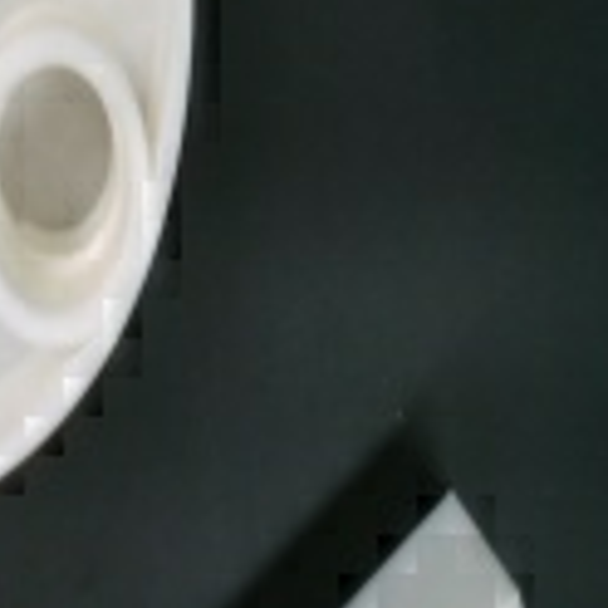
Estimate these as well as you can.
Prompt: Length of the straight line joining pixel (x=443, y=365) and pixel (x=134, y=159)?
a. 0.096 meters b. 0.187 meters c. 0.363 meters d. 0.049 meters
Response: a

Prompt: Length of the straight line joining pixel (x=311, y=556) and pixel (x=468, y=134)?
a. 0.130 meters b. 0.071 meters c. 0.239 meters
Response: b

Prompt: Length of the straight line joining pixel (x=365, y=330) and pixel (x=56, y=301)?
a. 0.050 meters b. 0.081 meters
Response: b

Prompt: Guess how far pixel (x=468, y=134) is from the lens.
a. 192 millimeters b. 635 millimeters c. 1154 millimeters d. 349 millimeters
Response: a

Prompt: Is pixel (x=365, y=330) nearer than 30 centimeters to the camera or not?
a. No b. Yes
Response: b

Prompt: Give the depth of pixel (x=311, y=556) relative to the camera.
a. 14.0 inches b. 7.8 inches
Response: b

